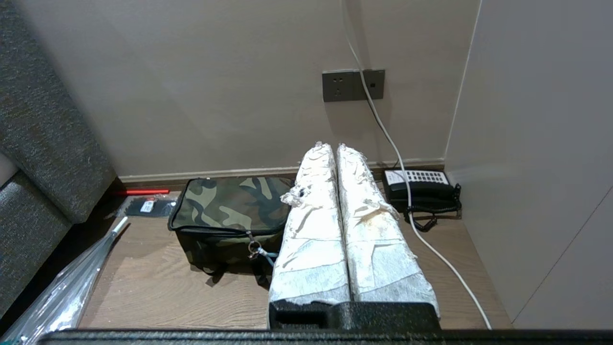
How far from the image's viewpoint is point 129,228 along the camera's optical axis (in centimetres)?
101.9

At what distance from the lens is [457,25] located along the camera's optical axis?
0.769m

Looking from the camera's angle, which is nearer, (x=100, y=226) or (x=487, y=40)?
(x=487, y=40)

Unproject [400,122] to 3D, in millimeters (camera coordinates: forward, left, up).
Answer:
(954, -281, 157)

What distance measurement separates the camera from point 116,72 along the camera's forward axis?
2.805ft

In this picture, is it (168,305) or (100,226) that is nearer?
(168,305)

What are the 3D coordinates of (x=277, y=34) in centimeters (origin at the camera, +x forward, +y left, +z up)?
(78.5, 7.8, 35.4)

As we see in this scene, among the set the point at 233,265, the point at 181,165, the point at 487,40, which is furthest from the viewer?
the point at 181,165

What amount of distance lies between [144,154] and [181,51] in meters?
0.406

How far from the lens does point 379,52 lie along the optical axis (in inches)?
32.06

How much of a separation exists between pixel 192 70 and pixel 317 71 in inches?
13.46

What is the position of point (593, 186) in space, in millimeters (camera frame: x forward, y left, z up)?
(465, -431, -19)

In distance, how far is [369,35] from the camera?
30.92 inches

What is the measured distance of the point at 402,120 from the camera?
94.9cm

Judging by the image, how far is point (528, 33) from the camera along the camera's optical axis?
0.586 metres

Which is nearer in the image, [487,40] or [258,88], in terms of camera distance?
[487,40]

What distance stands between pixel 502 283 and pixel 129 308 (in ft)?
3.053

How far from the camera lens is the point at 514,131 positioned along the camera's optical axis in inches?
25.66

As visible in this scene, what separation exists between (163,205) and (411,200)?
0.825 m

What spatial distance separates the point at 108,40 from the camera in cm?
79.9

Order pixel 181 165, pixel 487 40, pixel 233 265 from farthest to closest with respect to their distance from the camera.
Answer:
pixel 181 165 → pixel 233 265 → pixel 487 40

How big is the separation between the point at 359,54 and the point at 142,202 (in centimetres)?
87.2

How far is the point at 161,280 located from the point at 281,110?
590 mm
